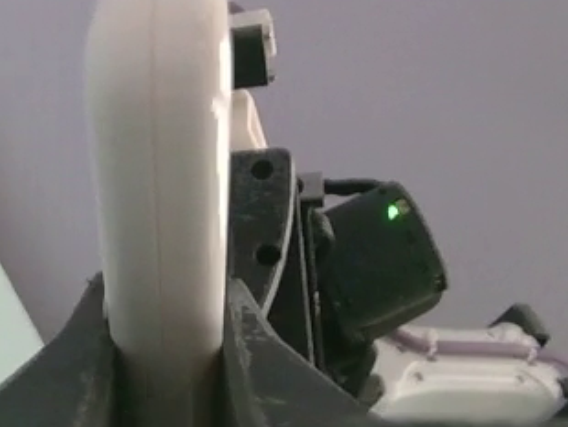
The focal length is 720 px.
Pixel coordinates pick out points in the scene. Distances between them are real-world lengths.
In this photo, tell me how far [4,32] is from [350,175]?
1.408ft

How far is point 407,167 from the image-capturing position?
32.43 inches

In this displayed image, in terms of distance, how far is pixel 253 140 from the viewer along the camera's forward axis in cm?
27.2

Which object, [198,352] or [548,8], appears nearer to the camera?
[198,352]

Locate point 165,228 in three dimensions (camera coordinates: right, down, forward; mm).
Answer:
(-14, 2, 85)

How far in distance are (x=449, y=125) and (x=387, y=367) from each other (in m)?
0.459

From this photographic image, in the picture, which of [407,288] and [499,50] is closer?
[407,288]

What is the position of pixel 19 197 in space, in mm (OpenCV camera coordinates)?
(-310, -19, 806)

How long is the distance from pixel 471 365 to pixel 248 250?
281mm

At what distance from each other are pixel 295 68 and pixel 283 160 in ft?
1.885

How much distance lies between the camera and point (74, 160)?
2.642 ft

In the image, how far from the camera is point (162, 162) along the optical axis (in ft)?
0.260

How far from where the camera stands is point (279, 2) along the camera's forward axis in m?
0.794

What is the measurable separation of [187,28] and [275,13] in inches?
29.42

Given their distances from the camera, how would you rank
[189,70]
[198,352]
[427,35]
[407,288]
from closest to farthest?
[189,70] < [198,352] < [407,288] < [427,35]

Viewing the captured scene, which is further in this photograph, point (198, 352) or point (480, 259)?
point (480, 259)

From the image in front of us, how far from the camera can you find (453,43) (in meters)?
0.808

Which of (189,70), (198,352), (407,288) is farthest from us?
(407,288)

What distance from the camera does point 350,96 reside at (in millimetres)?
811

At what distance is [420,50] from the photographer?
808 mm

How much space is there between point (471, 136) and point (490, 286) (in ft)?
0.559

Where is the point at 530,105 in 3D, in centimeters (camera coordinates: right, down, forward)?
(26.6, -11.9, 82.1)

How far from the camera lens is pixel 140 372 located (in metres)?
0.099
